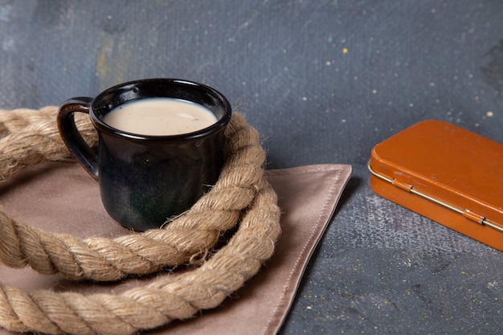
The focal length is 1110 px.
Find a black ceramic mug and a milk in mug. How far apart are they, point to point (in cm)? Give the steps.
Black ceramic mug: pixel (148, 157), depth ≈ 64.5 cm
Milk in mug: pixel (160, 116), depth ≈ 68.0 cm
Difference in the image plane ≈ 2.6 cm
Depth difference = 68.0 − 64.5 = 3.5 cm
Total distance = √(difference in the image plane² + depth difference²) = √(2.6² + 3.5²) = 4.4 cm
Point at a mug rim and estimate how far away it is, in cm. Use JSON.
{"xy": [161, 137], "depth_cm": 63.5}
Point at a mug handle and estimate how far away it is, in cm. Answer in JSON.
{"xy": [75, 134], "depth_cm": 70.2}
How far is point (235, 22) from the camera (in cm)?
86.6
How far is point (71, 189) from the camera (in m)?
0.740
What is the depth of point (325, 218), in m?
0.711
